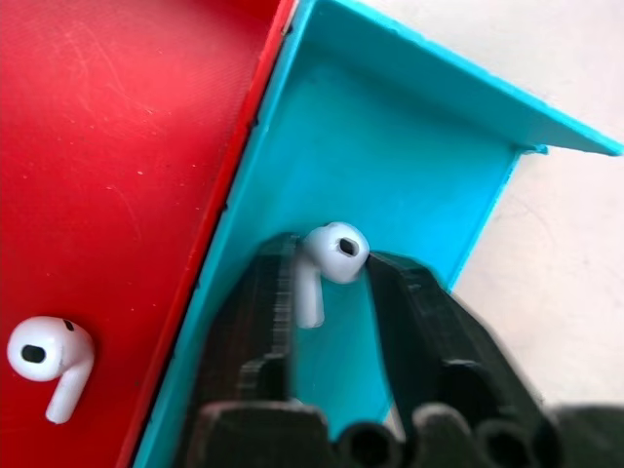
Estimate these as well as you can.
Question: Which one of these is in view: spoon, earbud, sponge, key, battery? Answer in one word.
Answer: Earbud

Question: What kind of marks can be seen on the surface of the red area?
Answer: Light scratches and specks

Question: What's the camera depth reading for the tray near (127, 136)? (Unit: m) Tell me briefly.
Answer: Depth: 0.10 m.

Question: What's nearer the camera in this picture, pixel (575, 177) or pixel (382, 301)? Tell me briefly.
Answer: Going with pixel (382, 301).

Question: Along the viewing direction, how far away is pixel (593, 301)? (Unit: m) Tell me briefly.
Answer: About 0.13 m from the camera.

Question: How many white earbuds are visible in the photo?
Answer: Two

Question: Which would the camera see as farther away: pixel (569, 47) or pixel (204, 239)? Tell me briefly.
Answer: My answer is pixel (569, 47).

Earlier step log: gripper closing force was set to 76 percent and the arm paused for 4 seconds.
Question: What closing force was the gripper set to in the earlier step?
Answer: 76 percent

